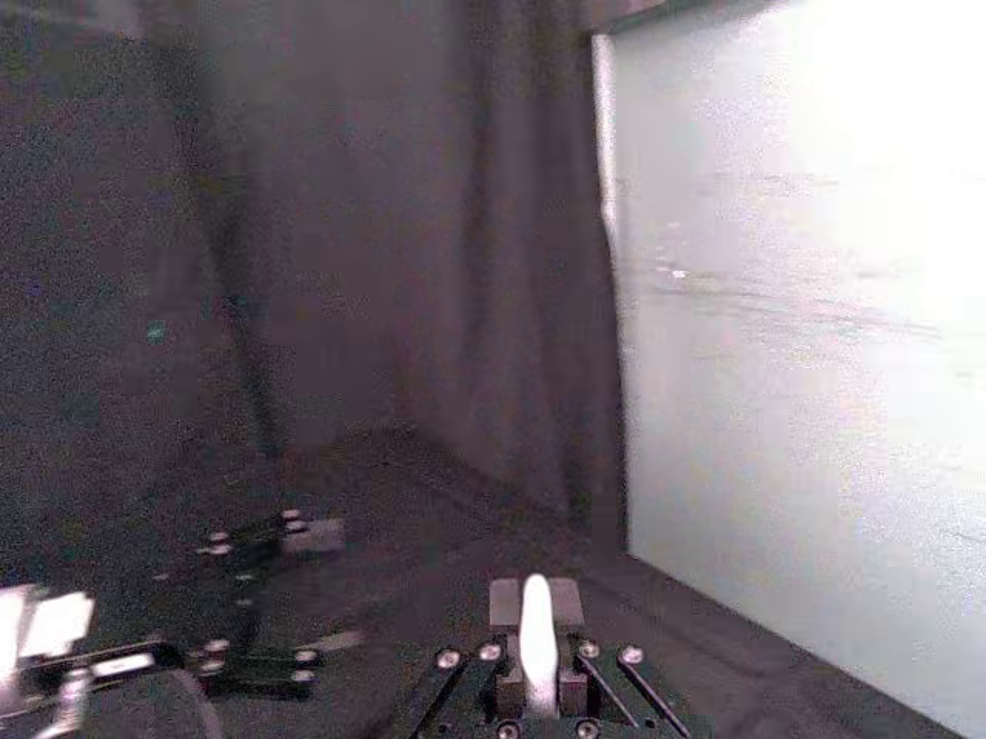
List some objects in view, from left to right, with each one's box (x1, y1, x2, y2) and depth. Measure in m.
- black curtain: [29, 0, 622, 545]; 0.766 m
- whiteboard: [601, 0, 986, 737]; 0.619 m

